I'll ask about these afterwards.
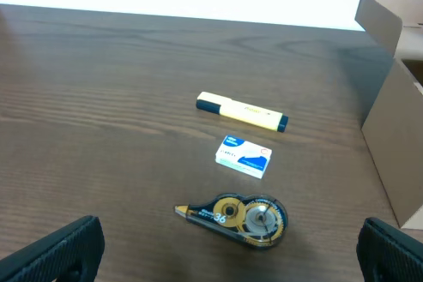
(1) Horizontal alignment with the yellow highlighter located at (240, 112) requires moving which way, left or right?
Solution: right
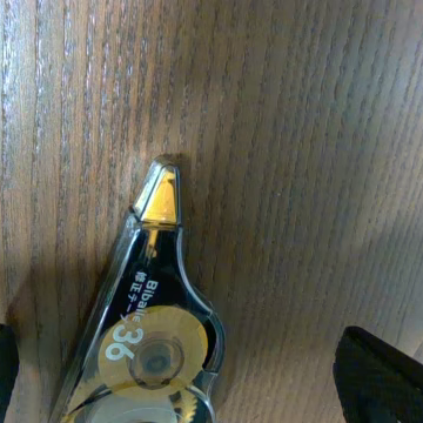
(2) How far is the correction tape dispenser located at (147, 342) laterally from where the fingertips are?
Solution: left: 0.6 cm
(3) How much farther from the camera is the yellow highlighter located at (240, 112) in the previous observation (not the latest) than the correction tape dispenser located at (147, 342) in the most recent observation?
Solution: 24.6 cm
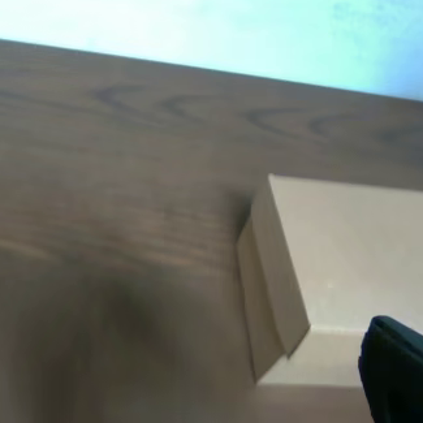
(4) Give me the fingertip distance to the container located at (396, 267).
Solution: approximately 25.5 cm
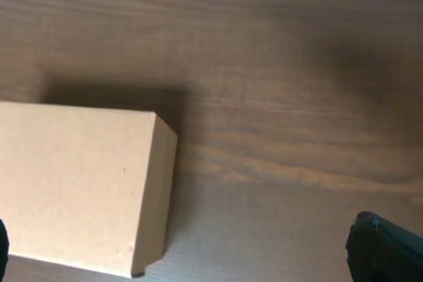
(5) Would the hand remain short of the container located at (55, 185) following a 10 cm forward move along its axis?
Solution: yes
